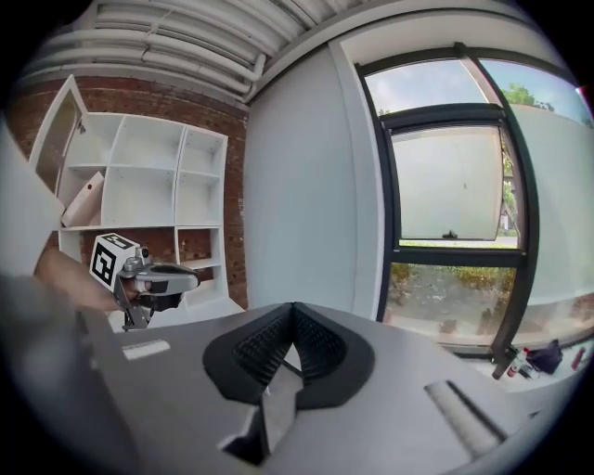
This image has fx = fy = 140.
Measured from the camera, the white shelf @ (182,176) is 70.4 cm away.
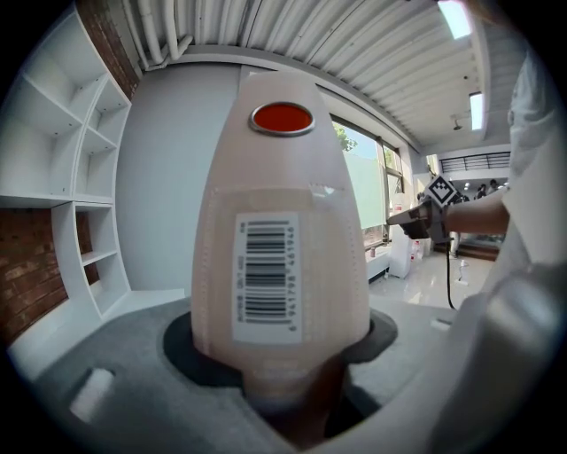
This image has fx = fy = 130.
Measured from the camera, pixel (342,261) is 6.3 cm away.
